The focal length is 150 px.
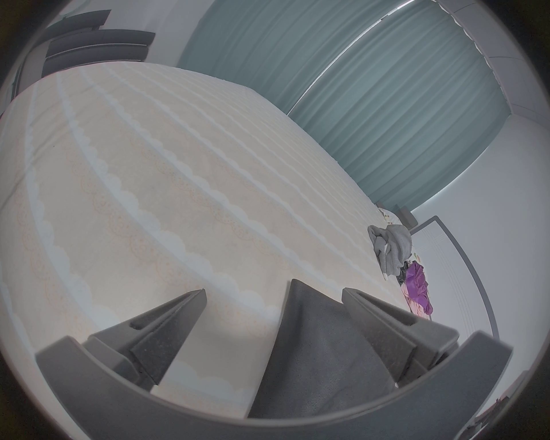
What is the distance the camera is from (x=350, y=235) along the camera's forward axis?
34.7 cm

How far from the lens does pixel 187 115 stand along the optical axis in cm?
21.5

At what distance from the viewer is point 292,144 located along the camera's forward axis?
49.7cm

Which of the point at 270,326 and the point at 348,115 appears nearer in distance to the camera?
the point at 270,326

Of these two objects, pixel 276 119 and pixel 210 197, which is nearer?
pixel 210 197

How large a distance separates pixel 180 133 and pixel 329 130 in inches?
54.86

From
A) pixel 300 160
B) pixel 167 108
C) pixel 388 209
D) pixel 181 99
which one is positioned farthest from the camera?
pixel 388 209

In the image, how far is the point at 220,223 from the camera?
0.486 feet

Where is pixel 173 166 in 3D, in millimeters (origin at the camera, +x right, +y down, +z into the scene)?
(-117, -62, 146)

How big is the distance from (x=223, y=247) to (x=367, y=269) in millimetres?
332

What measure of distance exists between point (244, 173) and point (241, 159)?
0.119ft

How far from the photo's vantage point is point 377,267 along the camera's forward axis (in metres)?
0.366

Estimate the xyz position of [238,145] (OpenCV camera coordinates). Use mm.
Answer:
(-69, -142, 258)

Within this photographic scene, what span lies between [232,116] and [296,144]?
28.8 cm

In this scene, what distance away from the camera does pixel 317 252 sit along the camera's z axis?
0.223 meters

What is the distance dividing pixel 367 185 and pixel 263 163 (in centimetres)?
151.0

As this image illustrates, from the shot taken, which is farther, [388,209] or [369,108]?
[388,209]

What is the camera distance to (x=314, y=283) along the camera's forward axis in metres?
0.180

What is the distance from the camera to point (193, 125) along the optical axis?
0.687 ft

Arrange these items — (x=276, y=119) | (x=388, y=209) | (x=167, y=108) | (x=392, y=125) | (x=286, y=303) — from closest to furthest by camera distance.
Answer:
(x=286, y=303) → (x=167, y=108) → (x=276, y=119) → (x=392, y=125) → (x=388, y=209)

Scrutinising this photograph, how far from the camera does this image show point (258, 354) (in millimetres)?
96

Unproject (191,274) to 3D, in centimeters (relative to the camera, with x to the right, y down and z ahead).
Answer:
(-6.6, 4.3, 10.5)

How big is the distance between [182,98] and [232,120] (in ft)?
0.428
